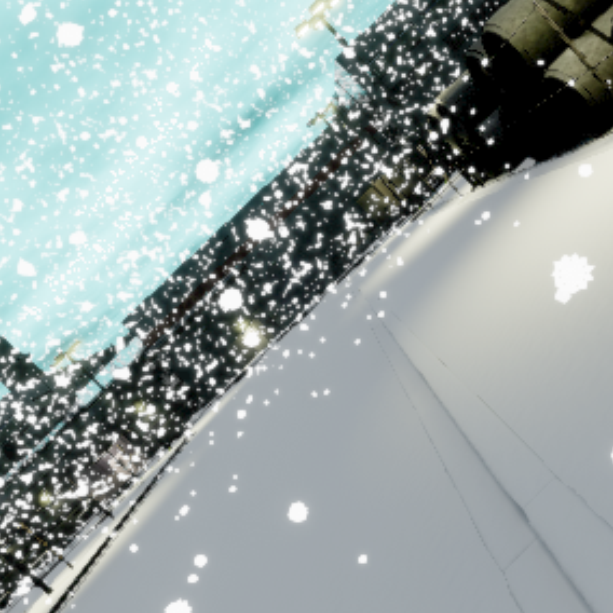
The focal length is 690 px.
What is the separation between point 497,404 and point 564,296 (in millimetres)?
1246

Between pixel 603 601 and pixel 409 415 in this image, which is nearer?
pixel 603 601

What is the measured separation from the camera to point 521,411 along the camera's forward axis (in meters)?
5.93

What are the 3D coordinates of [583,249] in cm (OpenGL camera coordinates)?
(356, 73, -834)

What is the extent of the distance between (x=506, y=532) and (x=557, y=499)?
825 mm

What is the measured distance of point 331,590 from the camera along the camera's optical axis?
711 cm

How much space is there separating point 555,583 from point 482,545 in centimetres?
130

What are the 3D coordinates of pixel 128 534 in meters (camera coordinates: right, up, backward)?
(-6.70, -8.99, -29.15)

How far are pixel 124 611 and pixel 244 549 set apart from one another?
5.82 m

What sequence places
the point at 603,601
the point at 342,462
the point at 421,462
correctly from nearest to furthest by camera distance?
the point at 603,601 < the point at 421,462 < the point at 342,462

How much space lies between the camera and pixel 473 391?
746 centimetres

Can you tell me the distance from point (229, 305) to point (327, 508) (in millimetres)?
5134

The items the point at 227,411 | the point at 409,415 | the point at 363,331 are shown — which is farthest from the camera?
the point at 227,411

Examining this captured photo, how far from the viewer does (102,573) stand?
83.0 ft

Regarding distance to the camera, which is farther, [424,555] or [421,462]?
[421,462]

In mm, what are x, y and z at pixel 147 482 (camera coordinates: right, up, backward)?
(-8526, -9964, -41569)

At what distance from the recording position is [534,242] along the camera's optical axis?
1095 centimetres

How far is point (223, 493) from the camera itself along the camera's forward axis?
59.3 feet

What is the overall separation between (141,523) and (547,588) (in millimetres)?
26479

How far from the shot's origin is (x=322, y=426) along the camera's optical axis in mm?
14592

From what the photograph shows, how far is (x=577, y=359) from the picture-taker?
5.81 m

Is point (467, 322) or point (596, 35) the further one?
point (596, 35)

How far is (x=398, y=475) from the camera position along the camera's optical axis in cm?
822
